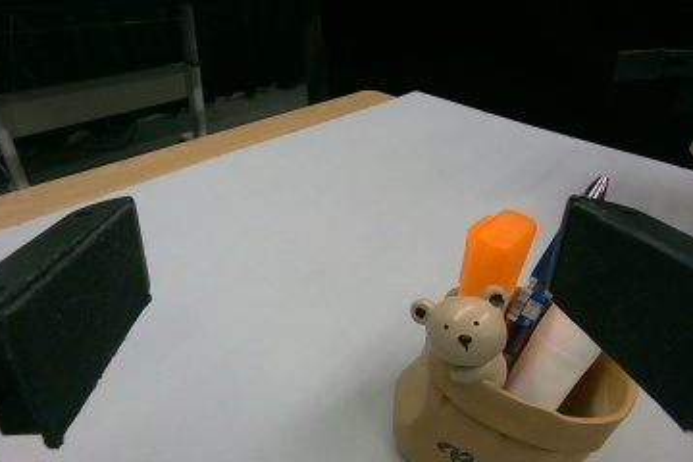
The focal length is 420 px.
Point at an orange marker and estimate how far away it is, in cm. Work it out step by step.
Pixel: (499, 235)
Edges: (466, 248), (523, 258)
Apparent span = sqrt((523 - 466)**2 + (258 - 248)**2) = 58 px
Actual span ~ 2.2 cm
Depth = focal length * actual span / apparent span = 420 * 2.2 / 58 = 15.9 cm
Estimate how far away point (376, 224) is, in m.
0.374
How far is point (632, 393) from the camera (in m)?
0.153
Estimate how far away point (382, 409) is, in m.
0.228
